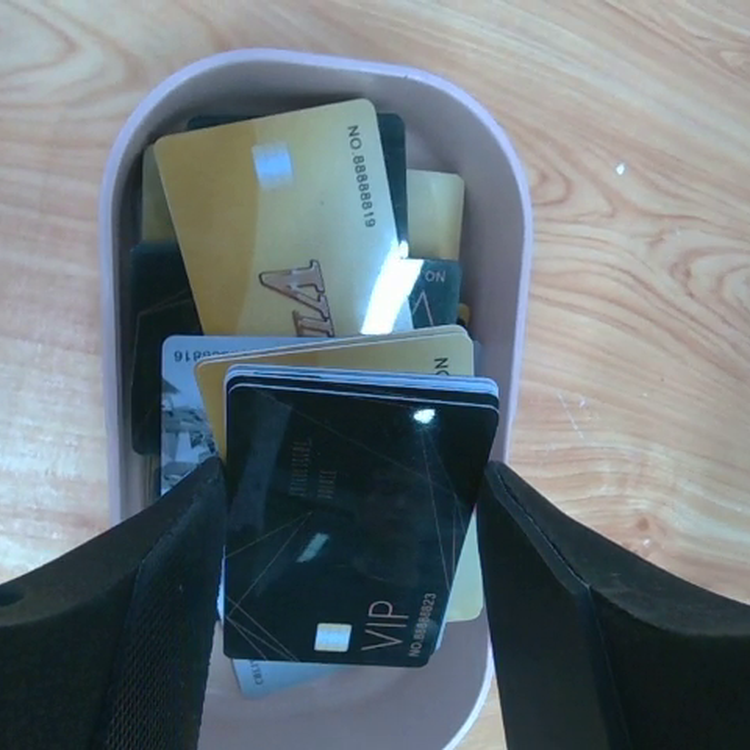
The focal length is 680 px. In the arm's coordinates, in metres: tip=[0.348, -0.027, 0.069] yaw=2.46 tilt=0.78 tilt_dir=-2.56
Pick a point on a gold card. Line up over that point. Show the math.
Gold card: pixel (277, 188)
Going straight down, the gripper lands at: (361, 465)
Error right in the picture ≈ -0.015 m
Error up in the picture ≈ 0.063 m
Picture right, in the arm's axes = (cos(yaw), sin(yaw)) = (cos(2.46), sin(2.46)) = (-0.777, 0.630)
Picture up, in the arm's axes = (-sin(yaw), cos(yaw)) = (-0.630, -0.777)
Move = error right × picture right + error up × picture up = -0.015 × (-0.777, 0.630) + 0.063 × (-0.630, -0.777) = (-0.028, -0.058) m
Target = tip + move = (0.348, -0.027) + (-0.028, -0.058) = (0.320, -0.085) m
Length of the move = √((-0.028)² + (-0.058)²) = 0.064 m
Lined up before moving (within 0.02 m)? 0.064 ≥ 0.02, so no
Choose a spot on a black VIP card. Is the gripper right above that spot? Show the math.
Black VIP card: pixel (360, 453)
Going straight down, the gripper lands at: (361, 465)
Error right in the picture ≈ -0.004 m
Error up in the picture ≈ 0.005 m
Picture right, in the arm's axes = (cos(yaw), sin(yaw)) = (cos(2.46), sin(2.46)) = (-0.777, 0.630)
Picture up, in the arm's axes = (-sin(yaw), cos(yaw)) = (-0.630, -0.777)
Move = error right × picture right + error up × picture up = -0.004 × (-0.777, 0.630) + 0.005 × (-0.630, -0.777) = (0.000, -0.006) m
Target = tip + move = (0.348, -0.027) + (0.000, -0.006) = (0.348, -0.033) m
Length of the move = √(0.000² + (-0.006)²) = 0.006 m
Lined up (within 0.02 m)? 0.006 < 0.02, so yes
